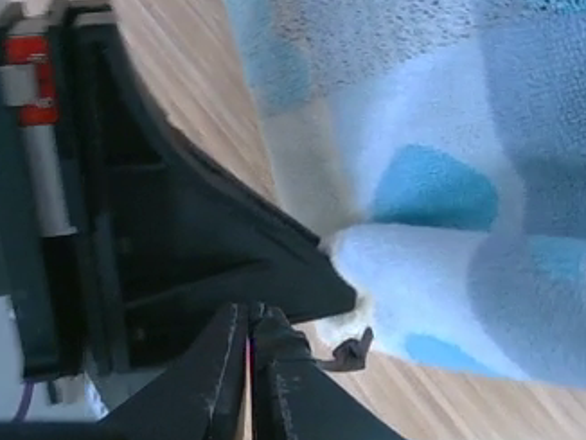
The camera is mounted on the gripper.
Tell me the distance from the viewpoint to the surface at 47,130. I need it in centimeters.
about 16.2 cm
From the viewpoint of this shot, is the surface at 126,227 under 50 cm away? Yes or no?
yes
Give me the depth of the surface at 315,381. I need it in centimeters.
about 10.1 cm
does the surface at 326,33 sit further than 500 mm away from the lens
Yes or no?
no
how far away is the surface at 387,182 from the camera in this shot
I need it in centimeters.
about 21.7 cm
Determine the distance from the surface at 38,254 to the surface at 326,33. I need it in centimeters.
about 11.1 cm
